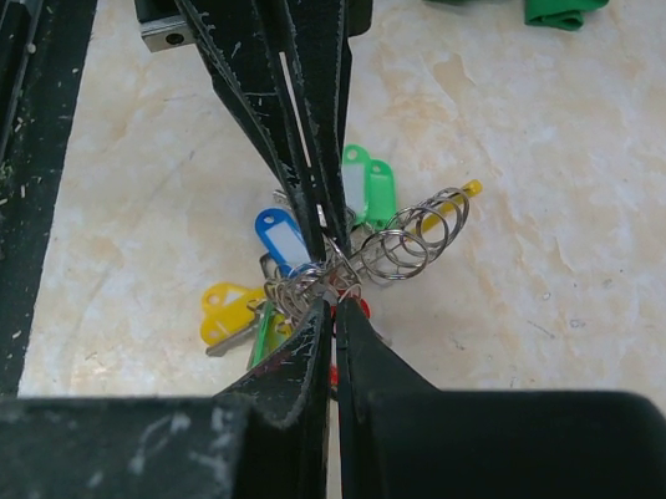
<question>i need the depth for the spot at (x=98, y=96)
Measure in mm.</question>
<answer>299 millimetres</answer>
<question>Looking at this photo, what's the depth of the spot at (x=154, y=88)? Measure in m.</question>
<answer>0.306 metres</answer>
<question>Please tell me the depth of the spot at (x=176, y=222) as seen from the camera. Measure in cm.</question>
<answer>28.2 centimetres</answer>
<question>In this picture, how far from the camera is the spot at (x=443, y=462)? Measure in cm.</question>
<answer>3.1 centimetres</answer>
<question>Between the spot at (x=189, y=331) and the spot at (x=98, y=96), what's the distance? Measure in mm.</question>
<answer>157 millimetres</answer>
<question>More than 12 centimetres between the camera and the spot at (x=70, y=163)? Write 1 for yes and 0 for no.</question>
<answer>1</answer>
